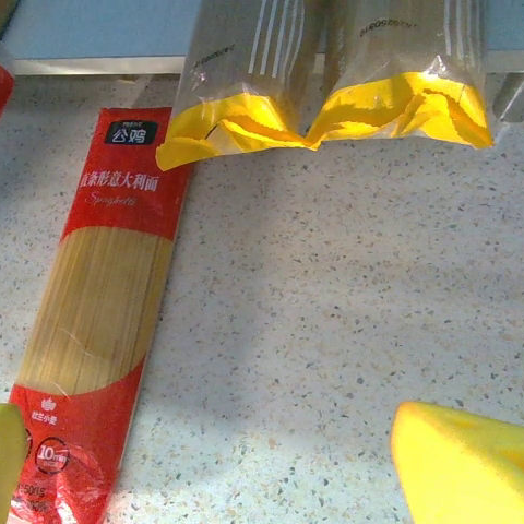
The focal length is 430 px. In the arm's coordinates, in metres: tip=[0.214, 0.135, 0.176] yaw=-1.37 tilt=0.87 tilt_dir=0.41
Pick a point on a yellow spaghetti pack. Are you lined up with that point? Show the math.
Yellow spaghetti pack: pixel (403, 59)
Where the gripper would land if lowered vertically: (279, 434)
Error right in the picture ~ 0.075 m
Error up in the picture ~ 0.150 m
Picture right, in the arm's axes = (cos(yaw), sin(yaw)) = (cos(-1.37), sin(-1.37)) = (0.199, -0.980)
Picture up, in the arm's axes = (-sin(yaw), cos(yaw)) = (0.980, 0.199)
Move = error right * picture right + error up * picture up = 0.075 * (0.199, -0.980) + 0.150 * (0.980, 0.199) = (0.162, -0.044) m
New position = tip + move = (0.214, 0.135) + (0.162, -0.044) = (0.376, 0.091) m
Length of the move = sqrt(0.162**2 + (-0.044)**2) = 0.168 m
Lined up (within 0.02 m)? 0.168 >= 0.02, so no
